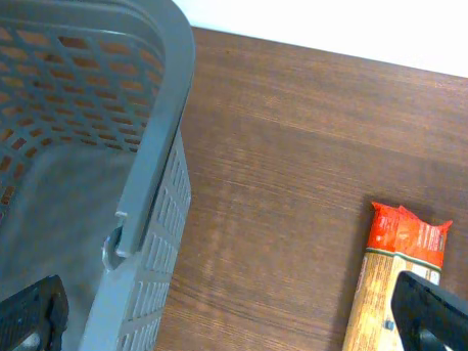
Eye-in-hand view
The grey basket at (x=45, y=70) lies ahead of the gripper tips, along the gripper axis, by 25.0 cm.
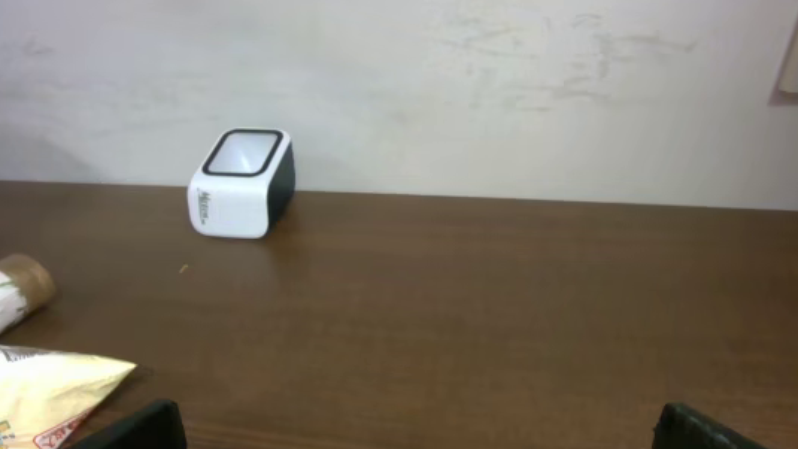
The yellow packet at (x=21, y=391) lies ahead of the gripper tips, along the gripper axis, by 13.1 cm.
